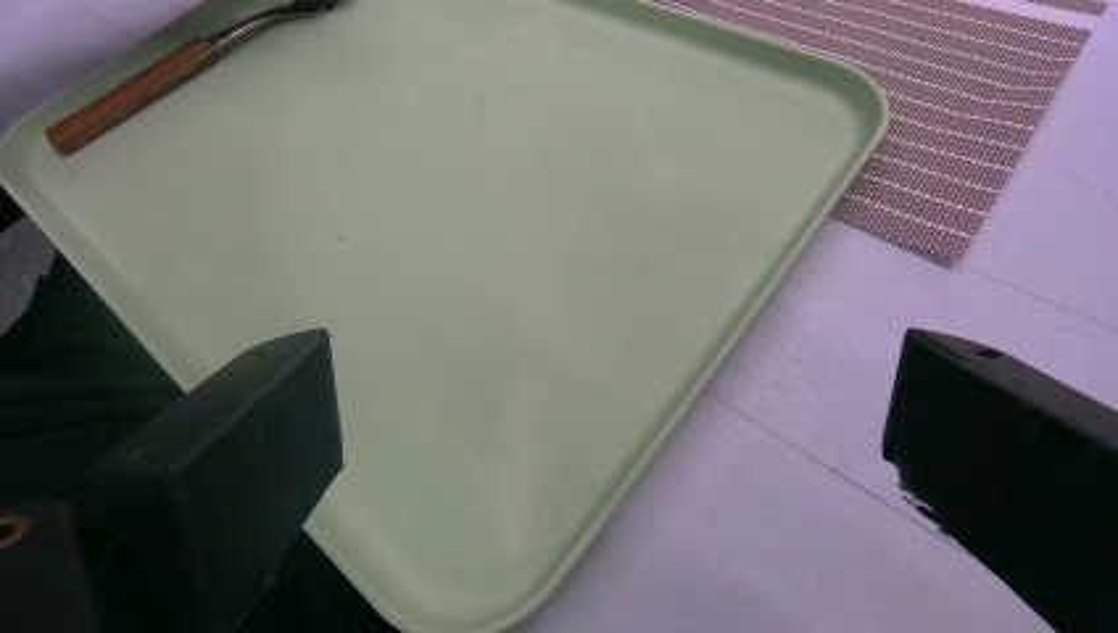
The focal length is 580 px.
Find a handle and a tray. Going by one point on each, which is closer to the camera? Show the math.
Handle: pixel (191, 59), depth ≈ 32.2 cm
Tray: pixel (515, 185), depth ≈ 24.7 cm
Comparison: 24.7 < 32.2
Closer to the camera: tray
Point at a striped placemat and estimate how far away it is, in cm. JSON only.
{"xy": [969, 61], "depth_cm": 24.8}
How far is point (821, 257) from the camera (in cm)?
21.0
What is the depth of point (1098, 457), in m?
0.061
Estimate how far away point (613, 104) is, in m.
0.264
